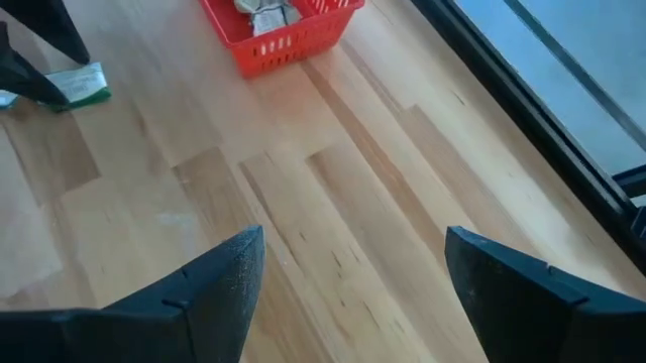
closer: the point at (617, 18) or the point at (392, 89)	the point at (392, 89)
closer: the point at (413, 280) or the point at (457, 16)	the point at (413, 280)
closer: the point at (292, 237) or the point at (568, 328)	the point at (568, 328)
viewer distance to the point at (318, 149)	10.4 inches
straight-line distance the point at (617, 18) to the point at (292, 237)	79.9 inches
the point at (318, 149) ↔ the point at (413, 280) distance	4.8 inches
